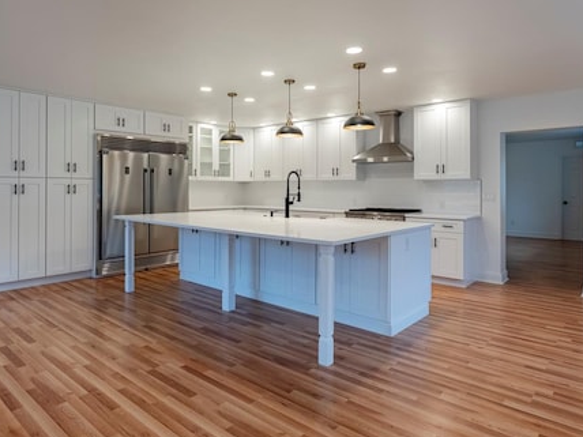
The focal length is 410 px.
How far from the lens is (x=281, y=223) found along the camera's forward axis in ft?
12.5

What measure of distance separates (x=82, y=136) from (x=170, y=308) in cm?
271

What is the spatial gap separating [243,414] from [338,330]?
4.82ft

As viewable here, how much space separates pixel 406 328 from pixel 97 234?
13.3 feet

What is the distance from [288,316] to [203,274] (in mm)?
1569

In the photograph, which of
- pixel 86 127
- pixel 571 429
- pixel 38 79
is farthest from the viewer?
pixel 86 127

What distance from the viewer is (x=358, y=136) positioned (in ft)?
20.7

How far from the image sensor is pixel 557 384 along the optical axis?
107 inches

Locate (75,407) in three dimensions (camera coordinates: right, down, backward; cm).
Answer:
(-119, 103, -228)

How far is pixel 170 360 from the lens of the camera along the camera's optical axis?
2928 mm

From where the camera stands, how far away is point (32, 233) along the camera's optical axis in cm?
483

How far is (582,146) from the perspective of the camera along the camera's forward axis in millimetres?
9186

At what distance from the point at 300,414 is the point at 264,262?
2.14 metres

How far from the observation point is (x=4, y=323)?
359cm

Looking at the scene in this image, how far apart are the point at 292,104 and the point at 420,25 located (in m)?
2.73

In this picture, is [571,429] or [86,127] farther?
[86,127]

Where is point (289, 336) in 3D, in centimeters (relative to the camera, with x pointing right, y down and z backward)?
(-3, 95, -342)

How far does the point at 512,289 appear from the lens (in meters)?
5.19

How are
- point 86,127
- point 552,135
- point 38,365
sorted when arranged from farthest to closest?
point 552,135, point 86,127, point 38,365

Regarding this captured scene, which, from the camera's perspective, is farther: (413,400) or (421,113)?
(421,113)

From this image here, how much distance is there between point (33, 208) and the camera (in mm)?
4832

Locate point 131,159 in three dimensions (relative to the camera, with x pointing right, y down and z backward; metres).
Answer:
(-2.27, -0.84, -5.68)

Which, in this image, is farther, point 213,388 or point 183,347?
point 183,347
